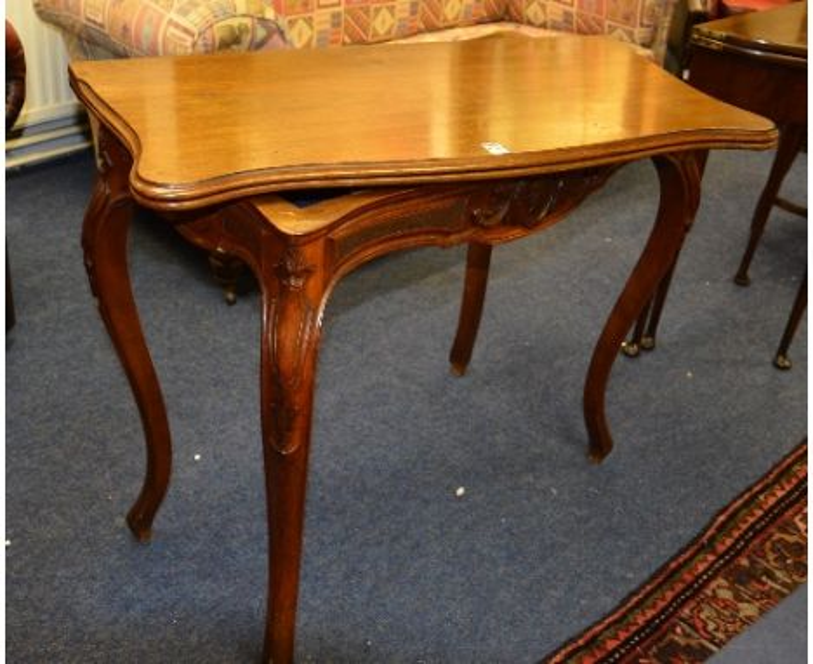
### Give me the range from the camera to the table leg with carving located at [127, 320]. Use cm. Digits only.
207.1

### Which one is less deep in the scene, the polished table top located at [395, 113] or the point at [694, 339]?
polished table top located at [395, 113]

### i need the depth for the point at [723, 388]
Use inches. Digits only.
110.4

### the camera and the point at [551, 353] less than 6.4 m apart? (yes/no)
yes

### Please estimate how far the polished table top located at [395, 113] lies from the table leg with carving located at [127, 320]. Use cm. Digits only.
48.6

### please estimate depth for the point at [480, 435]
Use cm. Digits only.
259.3

